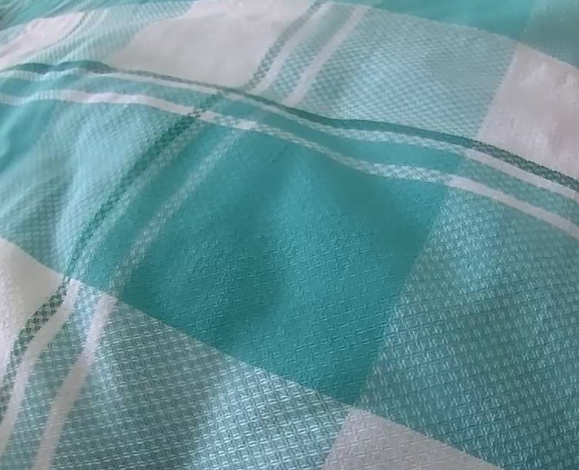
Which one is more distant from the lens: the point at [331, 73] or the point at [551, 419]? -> point at [331, 73]
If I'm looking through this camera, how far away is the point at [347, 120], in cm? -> 16.1
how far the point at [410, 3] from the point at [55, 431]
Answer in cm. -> 22.3
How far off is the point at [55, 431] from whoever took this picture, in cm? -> 10.0
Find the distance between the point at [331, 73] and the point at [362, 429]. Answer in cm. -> 13.7
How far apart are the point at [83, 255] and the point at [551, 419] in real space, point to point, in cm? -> 13.0
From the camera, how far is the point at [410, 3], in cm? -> 20.9
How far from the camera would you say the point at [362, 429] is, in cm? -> 8.8
